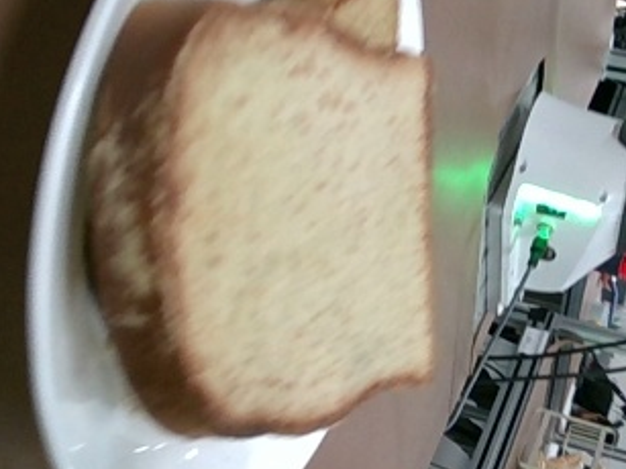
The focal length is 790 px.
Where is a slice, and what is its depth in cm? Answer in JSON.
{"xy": [262, 155], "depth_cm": 18.1}
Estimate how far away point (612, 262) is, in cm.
78.5
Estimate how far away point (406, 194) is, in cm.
25.3
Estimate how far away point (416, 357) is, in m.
0.263
